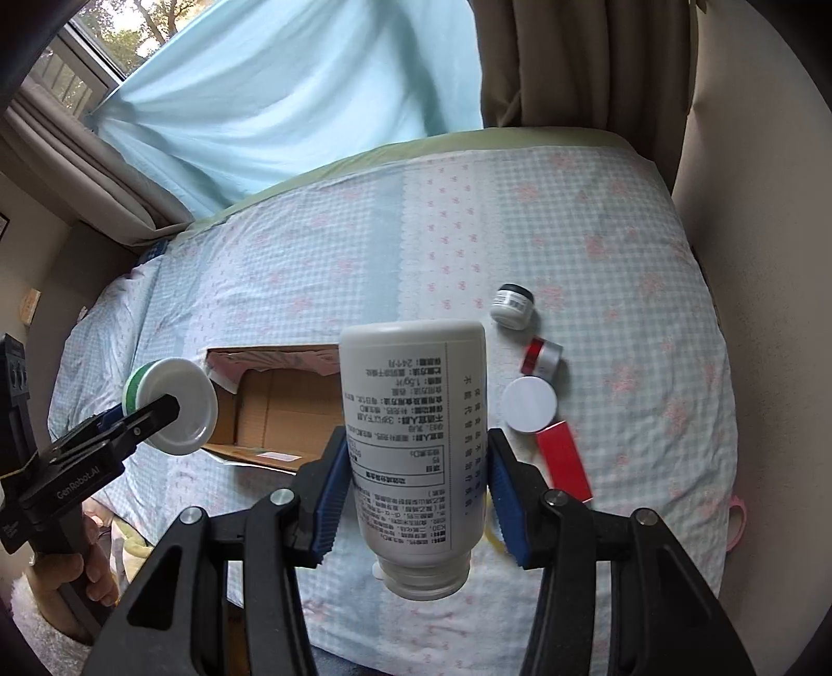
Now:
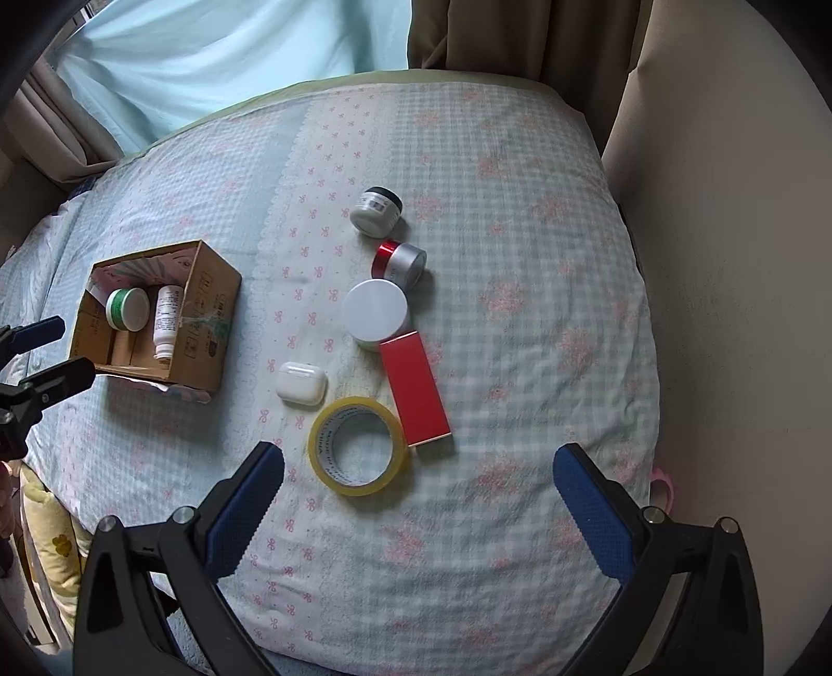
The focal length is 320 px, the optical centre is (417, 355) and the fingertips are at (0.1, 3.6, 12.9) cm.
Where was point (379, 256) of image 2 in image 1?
[528, 356]
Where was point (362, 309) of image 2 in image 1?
[518, 403]
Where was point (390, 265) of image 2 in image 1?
[538, 364]
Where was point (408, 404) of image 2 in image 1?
[562, 479]
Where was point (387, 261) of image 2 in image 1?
[535, 360]
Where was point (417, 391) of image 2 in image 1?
[568, 468]
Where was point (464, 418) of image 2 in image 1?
[598, 482]
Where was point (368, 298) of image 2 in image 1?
[523, 394]
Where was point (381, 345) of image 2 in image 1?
[537, 434]
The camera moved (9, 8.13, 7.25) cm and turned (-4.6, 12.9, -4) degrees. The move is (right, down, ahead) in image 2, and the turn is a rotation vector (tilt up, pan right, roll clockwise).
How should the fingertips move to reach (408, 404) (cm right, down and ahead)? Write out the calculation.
Same point in image 1: (562, 479)
Lens distortion: too large to triangulate
Depth ~ 29.4 cm
Right of the camera = (x - centre x) * depth / focal length = (408 - 417) * 29.4 / 320 = -0.8 cm
Down from the camera = (y - centre y) * depth / focal length = (404 - 355) * 29.4 / 320 = 4.5 cm
From the fingertips = (right, down, depth) - fingertips = (-0.8, 4.5, 29.4) - (0.1, 3.6, 12.9) = (-0.9, 0.9, 16.5) cm
If I closed now, would that point be between the fingertips? no
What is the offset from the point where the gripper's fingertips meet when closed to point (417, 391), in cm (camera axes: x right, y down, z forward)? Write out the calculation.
Same point in image 1: (568, 468)
Lens distortion: too large to triangulate
Depth ~ 29.6 cm
Right of the camera = (x - centre x) * depth / focal length = (417 - 417) * 29.6 / 320 = 0.0 cm
Down from the camera = (y - centre y) * depth / focal length = (391 - 355) * 29.6 / 320 = 3.3 cm
From the fingertips = (right, down, depth) - fingertips = (0.0, 3.3, 29.6) - (0.1, 3.6, 12.9) = (-0.1, -0.3, 16.7) cm
If I closed now, would that point be between the fingertips? no
